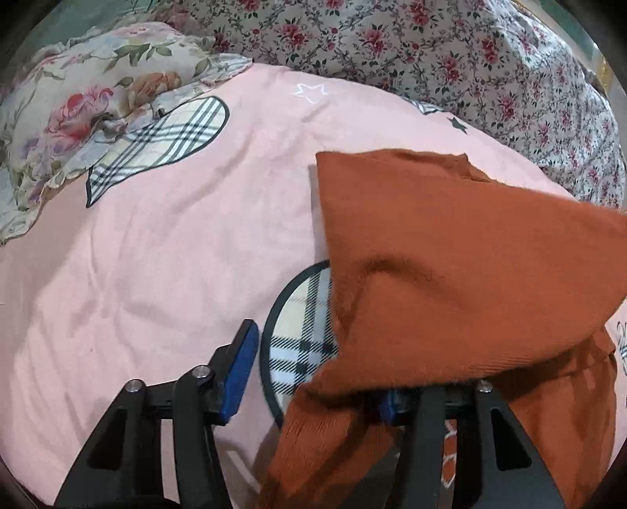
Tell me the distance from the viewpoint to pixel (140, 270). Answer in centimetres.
About 13.3 centimetres from the camera.
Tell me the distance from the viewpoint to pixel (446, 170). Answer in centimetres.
I'd say 22.8 centimetres.
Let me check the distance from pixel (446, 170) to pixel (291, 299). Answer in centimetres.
22.7 centimetres
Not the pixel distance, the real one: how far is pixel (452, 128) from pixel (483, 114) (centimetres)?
I get 13.7 centimetres.
